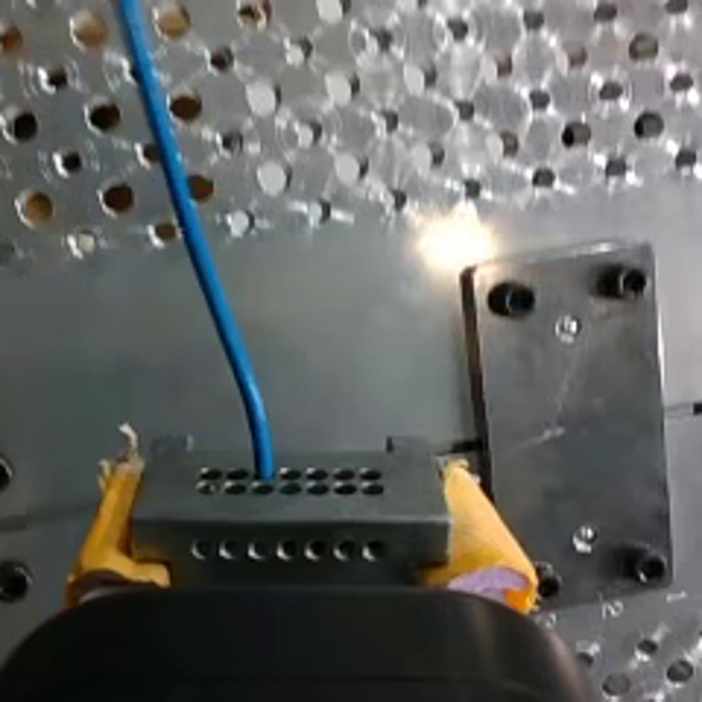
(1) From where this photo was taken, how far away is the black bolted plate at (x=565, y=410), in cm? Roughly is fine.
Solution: Around 24cm.
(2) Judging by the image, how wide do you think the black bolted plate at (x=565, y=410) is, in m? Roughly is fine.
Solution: It measures about 0.05m.
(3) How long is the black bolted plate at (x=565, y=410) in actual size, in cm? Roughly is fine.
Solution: close to 10cm
